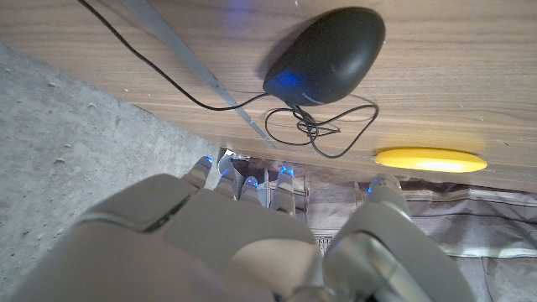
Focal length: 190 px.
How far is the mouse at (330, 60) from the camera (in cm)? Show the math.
Actual span: about 4.7 cm
Edge pixels: (301, 33), (356, 84)
Span in the image = sqrt((356 - 301)^2 + (84 - 33)^2) = 75 px
Depth = focal length * actual span / span in the image = 190 * 4.7 / 75 = 11.9 cm
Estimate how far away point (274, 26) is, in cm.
12.7
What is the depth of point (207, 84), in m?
0.224
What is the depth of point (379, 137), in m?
0.307
